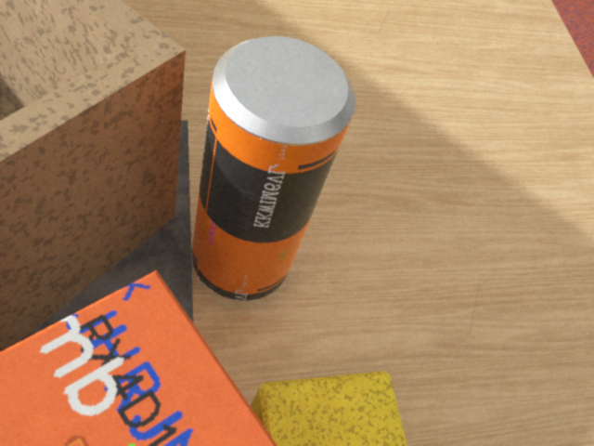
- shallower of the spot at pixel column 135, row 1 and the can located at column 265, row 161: The can located at column 265, row 161.
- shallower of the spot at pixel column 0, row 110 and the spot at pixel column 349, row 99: The spot at pixel column 349, row 99.
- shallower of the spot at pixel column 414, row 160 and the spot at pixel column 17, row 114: The spot at pixel column 17, row 114.
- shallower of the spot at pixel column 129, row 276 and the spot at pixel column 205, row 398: The spot at pixel column 205, row 398.
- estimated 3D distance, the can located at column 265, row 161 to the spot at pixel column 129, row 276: 5 inches.
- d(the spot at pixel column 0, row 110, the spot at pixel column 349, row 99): 9 inches.
